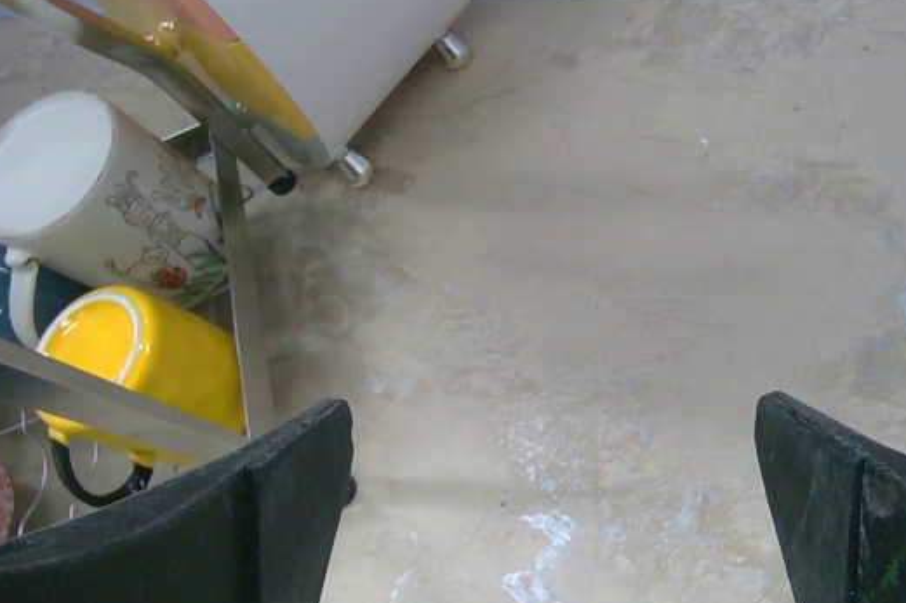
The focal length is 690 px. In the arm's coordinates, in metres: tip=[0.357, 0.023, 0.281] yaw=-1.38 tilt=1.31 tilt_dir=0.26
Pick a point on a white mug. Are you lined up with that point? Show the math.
White mug: pixel (93, 200)
Spot straight below the gripper: (664, 543)
Offset right in the image ≈ -0.283 m
Offset up in the image ≈ 0.168 m
Image right, in the arm's axes = (cos(yaw), sin(yaw)) = (cos(-1.38), sin(-1.38)) = (0.190, -0.982)
Image up, in the arm's axes = (-sin(yaw), cos(yaw)) = (0.982, 0.190)
Move = offset right × image right + offset up × image up = -0.283 × (0.190, -0.982) + 0.168 × (0.982, 0.190) = (0.111, 0.310) m
Goal = tip + move = (0.357, 0.023) + (0.111, 0.310) = (0.468, 0.333) m
Length of the move = √(0.111² + 0.310²) = 0.329 m
Lined up (within 0.02 m)? 0.329 ≥ 0.02, so no
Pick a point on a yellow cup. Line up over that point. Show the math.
Yellow cup: pixel (131, 339)
Spot straight below the gripper: (664, 543)
Offset right in the image ≈ -0.257 m
Offset up in the image ≈ 0.092 m
Image right, in the arm's axes = (cos(yaw), sin(yaw)) = (cos(-1.38), sin(-1.38)) = (0.190, -0.982)
Image up, in the arm's axes = (-sin(yaw), cos(yaw)) = (0.982, 0.190)
Move = offset right × image right + offset up × image up = -0.257 × (0.190, -0.982) + 0.092 × (0.982, 0.190) = (0.042, 0.270) m
Goal = tip + move = (0.357, 0.023) + (0.042, 0.270) = (0.399, 0.293) m
Length of the move = √(0.042² + 0.270²) = 0.273 m
Already lined up (within 0.02 m)? 0.273 ≥ 0.02, so no
